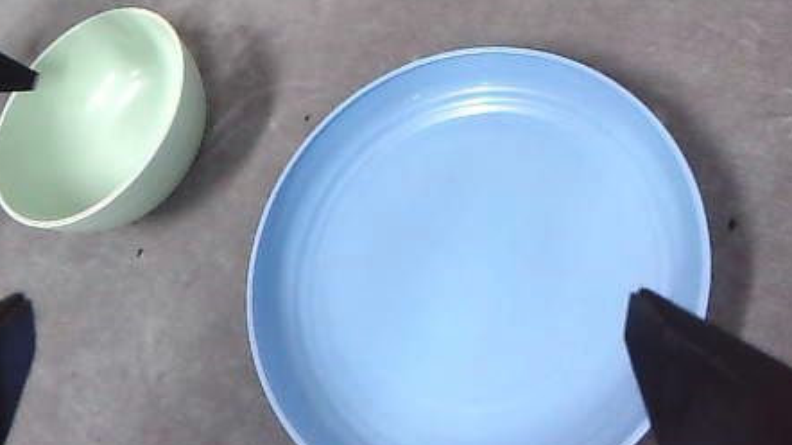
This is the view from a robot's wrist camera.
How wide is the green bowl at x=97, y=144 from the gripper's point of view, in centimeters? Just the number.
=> 13.1
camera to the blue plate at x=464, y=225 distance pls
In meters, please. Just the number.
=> 0.369
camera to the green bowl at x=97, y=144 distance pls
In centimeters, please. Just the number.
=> 50.8
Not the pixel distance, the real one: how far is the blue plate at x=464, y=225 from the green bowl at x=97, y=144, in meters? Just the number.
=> 0.252
